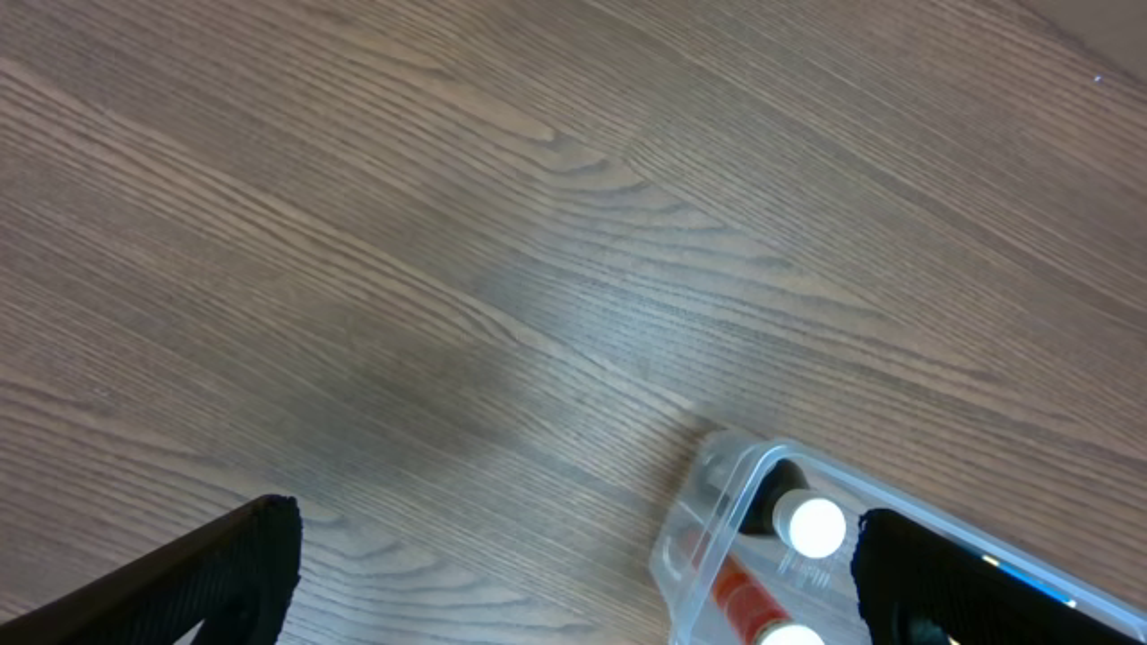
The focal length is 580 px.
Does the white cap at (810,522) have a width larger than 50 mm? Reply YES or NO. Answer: NO
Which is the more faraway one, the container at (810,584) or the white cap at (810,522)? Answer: the container
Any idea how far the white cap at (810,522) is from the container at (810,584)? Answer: 16.0 cm
